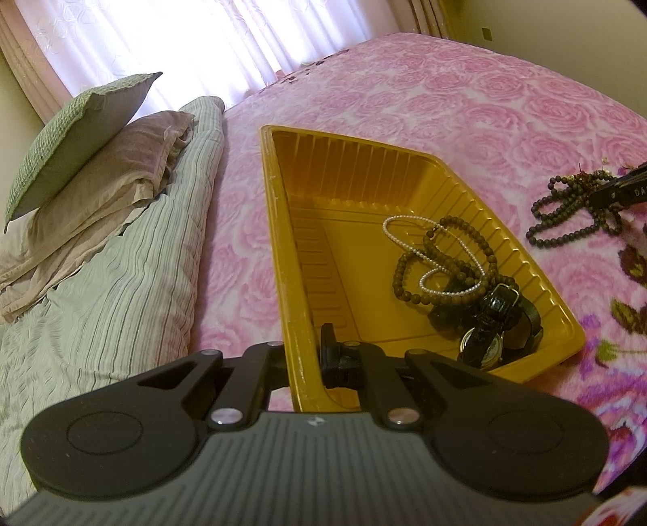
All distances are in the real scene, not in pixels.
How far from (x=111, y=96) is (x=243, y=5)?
1422 mm

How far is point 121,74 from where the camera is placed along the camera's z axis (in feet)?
4.462

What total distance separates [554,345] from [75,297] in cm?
64.1

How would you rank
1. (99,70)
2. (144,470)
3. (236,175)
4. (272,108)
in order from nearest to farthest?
(144,470) → (236,175) → (272,108) → (99,70)

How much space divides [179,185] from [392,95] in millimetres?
512

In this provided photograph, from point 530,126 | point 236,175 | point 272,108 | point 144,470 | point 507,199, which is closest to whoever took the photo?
point 144,470

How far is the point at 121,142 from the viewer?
1.699 ft

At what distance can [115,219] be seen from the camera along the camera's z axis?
50.4cm

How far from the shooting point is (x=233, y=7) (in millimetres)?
1246

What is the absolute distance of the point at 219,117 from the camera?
0.964 m

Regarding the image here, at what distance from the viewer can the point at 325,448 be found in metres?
0.048

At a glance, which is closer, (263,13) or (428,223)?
(428,223)

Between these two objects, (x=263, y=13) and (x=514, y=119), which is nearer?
(x=514, y=119)

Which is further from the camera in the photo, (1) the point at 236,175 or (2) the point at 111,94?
(1) the point at 236,175

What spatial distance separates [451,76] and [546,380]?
26.31 inches

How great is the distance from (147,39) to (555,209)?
6.822 ft

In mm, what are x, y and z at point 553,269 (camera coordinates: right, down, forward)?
(224, 12, 217)

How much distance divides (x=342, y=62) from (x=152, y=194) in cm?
89.0

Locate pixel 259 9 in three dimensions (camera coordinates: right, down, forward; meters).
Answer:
(-0.326, -1.430, 1.291)

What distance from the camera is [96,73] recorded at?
4.209 ft

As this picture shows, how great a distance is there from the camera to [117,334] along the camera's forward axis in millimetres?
267

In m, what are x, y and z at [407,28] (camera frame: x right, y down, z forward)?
(0.610, -1.509, 1.509)

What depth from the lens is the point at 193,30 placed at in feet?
4.280
